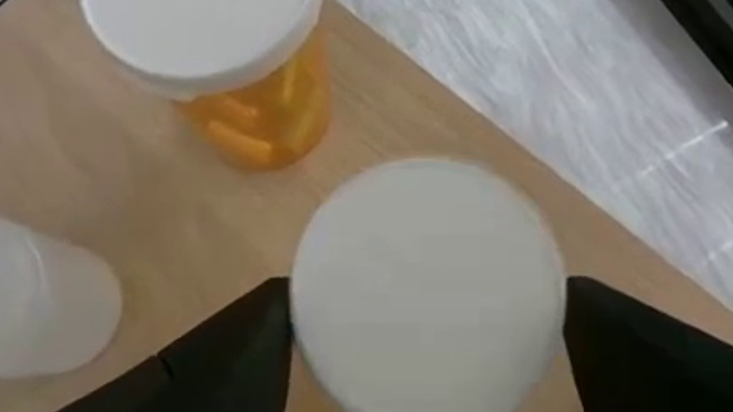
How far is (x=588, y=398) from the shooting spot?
95 mm

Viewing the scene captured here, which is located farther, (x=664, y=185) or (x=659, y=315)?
(x=664, y=185)

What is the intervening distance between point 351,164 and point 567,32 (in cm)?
11.8

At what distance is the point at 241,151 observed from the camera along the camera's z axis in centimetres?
16.7

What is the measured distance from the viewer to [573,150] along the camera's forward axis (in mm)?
223

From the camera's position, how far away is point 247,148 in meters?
0.166

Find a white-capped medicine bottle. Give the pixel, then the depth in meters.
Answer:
[428,295], 0.094 meters

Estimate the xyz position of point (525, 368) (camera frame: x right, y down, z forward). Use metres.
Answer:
(0.024, 0.025, 0.091)

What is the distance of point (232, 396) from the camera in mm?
73

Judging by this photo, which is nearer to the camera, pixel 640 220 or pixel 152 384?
pixel 152 384

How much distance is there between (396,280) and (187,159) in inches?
3.90

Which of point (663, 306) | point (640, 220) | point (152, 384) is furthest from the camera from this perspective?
point (640, 220)

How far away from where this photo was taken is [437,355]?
9.2 centimetres

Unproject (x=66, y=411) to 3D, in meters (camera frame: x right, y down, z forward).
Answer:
(-0.031, 0.021, 0.063)

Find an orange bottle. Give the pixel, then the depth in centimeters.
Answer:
(207, 6), 11.0 centimeters

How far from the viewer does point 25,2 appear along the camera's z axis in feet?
0.610

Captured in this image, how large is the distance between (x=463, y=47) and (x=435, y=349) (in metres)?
0.167

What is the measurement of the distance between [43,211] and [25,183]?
10mm

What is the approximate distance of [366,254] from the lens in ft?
0.316
